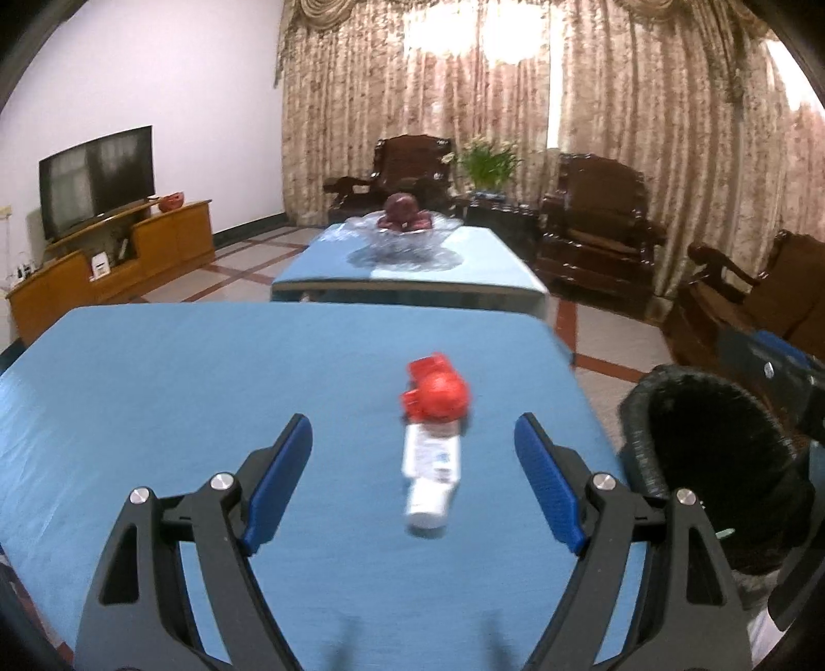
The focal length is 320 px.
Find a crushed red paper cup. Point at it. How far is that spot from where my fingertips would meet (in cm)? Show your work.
Where the fingertips would meet: pixel (413, 421), depth ≈ 13.1 cm
Crushed red paper cup: pixel (439, 395), depth ≈ 28.1 cm
Forward = object depth - fingertip depth = 28.1 - 13.1 = 15.0 cm
Right of the fingertips ≈ 2.3 cm
Down from the fingertips ≈ 1.6 cm
Straight-line distance = √(forward² + right² + down²) = √(15.0² + 2.3² + 1.6²) = 15.3 cm
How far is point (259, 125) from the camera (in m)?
2.76
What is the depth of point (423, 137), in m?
2.39
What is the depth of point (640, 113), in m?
1.56
